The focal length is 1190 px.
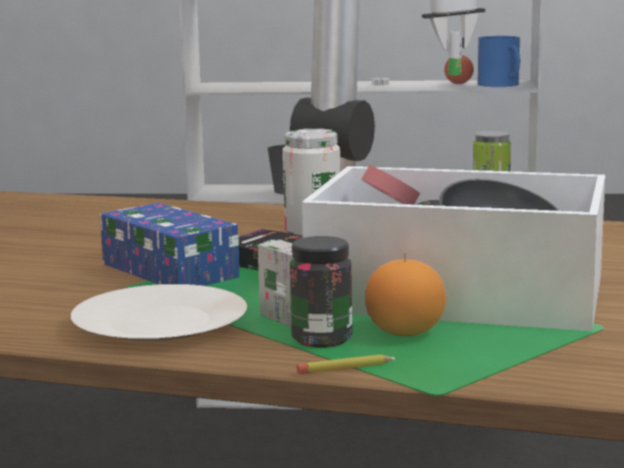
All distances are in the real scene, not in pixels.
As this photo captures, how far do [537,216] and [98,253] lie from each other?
611 millimetres

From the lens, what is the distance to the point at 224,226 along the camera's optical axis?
4.525 ft

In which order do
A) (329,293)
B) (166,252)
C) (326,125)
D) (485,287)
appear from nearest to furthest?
(329,293) < (485,287) < (166,252) < (326,125)

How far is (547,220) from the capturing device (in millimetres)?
1182

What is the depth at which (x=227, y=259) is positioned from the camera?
4.559 ft

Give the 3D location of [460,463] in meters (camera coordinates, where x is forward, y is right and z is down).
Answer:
(2.400, 0.299, 0.462)

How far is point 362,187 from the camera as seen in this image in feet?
4.681

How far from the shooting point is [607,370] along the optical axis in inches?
43.07

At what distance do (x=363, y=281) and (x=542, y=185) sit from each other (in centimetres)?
26.4

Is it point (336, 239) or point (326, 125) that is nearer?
point (336, 239)

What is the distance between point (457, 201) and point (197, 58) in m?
1.458

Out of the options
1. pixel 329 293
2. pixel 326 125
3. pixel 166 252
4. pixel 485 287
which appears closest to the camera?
pixel 329 293

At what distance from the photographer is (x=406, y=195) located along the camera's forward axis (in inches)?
52.65

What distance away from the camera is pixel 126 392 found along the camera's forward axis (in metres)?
2.805

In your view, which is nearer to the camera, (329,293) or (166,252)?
(329,293)

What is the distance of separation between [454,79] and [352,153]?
1062 millimetres

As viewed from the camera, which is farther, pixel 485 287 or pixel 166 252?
pixel 166 252

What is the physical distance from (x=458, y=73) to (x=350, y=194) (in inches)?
23.96

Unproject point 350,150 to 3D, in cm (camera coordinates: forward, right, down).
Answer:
(154.9, 5.0, -10.9)

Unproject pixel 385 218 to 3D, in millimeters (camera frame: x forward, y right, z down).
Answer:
(1226, 76, -16)

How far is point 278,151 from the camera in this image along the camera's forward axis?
2.611 meters

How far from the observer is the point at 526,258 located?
1.196 m

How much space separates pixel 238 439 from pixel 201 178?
1.979 ft
